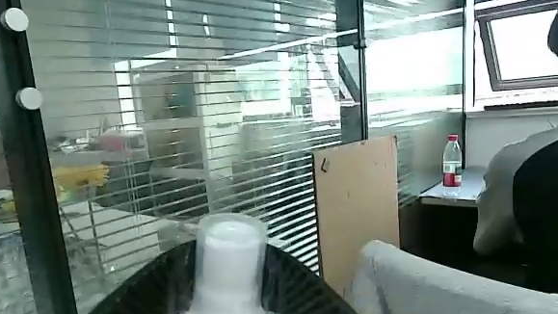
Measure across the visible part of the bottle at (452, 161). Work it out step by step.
Physical size ≈ 23.7 cm
Edges: (452, 134), (452, 196)
Size in pixels = 196 − 134 = 62 px
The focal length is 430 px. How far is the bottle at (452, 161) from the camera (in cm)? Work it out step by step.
Distance = focal length × physical size ÷ size in pixels = 430 × 23.7 ÷ 62 = 164.4 cm
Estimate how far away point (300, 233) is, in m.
1.084
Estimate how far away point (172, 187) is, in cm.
81.2
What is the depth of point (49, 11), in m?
0.632
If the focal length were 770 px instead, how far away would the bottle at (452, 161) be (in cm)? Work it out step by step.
Distance = focal length × physical size ÷ size in pixels = 770 × 23.7 ÷ 62 = 294.3 cm
